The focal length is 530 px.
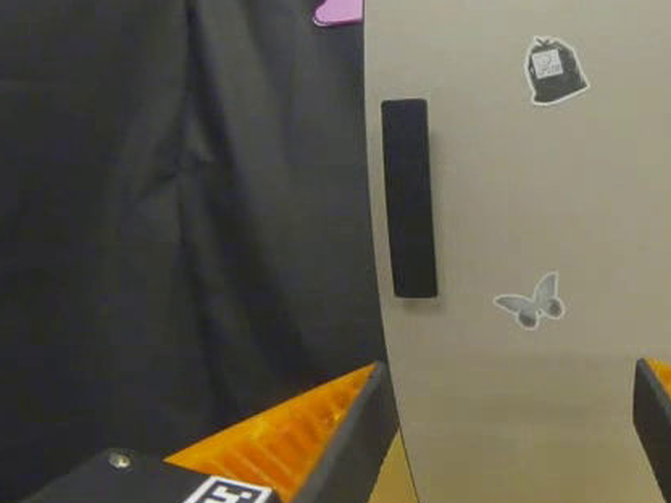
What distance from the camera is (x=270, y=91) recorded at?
3.564 feet

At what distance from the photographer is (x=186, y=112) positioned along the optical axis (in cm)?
115.6

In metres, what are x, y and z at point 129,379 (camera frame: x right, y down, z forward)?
(-0.457, 0.324, 1.049)

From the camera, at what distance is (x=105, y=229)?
1.025 m

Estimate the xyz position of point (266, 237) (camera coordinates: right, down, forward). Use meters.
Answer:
(-0.144, -0.028, 1.107)

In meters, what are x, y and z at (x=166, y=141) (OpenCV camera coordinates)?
(-0.389, -0.254, 1.129)

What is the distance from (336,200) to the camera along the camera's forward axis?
42.15 inches

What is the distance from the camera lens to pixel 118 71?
1.009m

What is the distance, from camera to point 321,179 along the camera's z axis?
107.8cm

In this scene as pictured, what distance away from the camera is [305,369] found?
114.0 centimetres

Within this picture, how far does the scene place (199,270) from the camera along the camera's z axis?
1.166 meters

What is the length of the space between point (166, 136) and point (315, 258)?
45.1 cm

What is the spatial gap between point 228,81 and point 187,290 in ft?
1.708

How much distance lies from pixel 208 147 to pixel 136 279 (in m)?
0.363

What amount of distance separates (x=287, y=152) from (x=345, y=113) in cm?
15.3

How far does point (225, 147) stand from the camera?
110.0 cm
